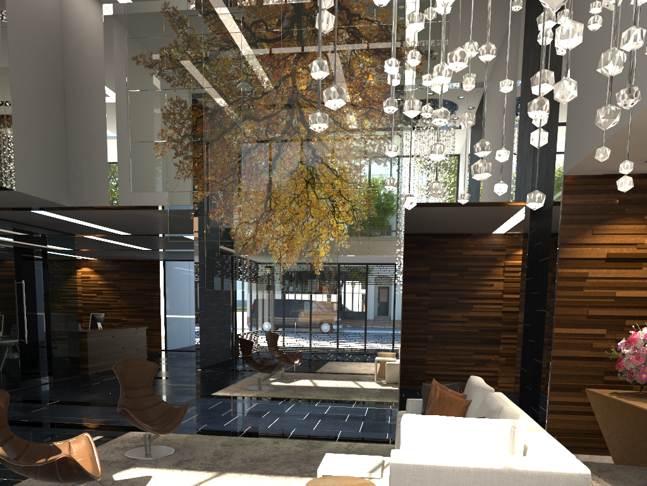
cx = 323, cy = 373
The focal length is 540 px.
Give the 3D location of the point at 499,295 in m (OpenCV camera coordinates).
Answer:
(3.13, -1.40, 9.68)

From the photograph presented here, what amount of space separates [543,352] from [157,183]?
15.7 feet

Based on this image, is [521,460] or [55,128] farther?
[55,128]

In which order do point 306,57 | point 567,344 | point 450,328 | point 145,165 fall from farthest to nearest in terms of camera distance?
point 450,328, point 145,165, point 306,57, point 567,344

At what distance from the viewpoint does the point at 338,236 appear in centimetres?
617

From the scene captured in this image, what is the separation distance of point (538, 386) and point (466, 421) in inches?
130

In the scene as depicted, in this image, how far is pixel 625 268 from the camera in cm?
537

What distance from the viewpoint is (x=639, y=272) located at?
5.36 metres

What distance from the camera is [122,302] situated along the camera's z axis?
1690 cm

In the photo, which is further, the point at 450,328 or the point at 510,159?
the point at 450,328

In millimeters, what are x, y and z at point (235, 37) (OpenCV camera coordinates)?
(-982, -3748, 6067)

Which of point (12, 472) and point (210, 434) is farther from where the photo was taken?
point (210, 434)

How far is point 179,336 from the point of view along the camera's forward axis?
17.1 m

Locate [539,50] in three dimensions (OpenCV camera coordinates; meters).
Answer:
(2.57, -3.84, 6.48)

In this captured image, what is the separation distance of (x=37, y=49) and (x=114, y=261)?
10395 mm

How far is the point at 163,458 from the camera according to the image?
5.27 metres

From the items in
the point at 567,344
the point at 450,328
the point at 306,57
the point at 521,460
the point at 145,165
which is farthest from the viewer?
the point at 450,328

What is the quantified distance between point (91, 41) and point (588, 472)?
7.96 meters

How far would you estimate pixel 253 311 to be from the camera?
24.2 ft

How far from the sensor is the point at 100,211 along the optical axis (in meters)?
7.88

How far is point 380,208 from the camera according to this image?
239 inches

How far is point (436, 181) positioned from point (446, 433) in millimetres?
1907

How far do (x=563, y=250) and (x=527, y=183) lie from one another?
167 centimetres
